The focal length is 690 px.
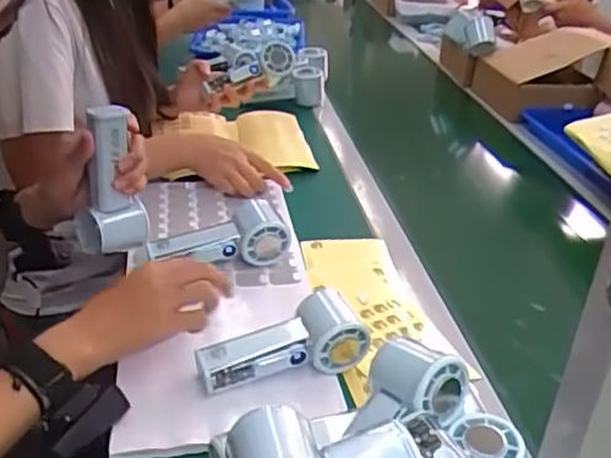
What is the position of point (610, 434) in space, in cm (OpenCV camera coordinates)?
(19.3, 13.0, 43.0)

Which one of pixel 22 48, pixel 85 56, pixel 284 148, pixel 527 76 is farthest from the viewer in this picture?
pixel 527 76

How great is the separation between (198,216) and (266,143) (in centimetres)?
25.5

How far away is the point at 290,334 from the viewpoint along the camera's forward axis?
619 millimetres

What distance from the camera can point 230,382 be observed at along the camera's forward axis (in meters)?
0.61

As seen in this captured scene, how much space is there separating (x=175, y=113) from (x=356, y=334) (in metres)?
0.70

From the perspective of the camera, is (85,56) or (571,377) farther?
(85,56)

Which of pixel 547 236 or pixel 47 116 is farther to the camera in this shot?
pixel 547 236

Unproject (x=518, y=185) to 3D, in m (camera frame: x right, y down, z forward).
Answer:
(0.489, -0.100, 1.564)

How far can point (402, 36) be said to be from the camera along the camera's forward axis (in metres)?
2.02

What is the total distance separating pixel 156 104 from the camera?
1.15 m

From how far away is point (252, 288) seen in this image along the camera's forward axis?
760mm

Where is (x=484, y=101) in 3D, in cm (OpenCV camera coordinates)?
(39.0, -27.9, 149.1)

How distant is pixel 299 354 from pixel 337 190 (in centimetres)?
43.9

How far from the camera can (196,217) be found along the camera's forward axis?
93.3 centimetres

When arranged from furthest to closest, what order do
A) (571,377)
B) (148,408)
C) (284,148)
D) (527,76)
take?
(527,76), (284,148), (148,408), (571,377)

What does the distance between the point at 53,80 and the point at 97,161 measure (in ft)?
0.79

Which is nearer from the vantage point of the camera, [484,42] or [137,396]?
[137,396]

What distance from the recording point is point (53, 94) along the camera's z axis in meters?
0.86

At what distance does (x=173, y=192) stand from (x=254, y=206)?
0.22m

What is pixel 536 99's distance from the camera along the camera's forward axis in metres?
1.32

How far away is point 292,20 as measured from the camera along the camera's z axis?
77.04 inches

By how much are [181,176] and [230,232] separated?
23.4 centimetres
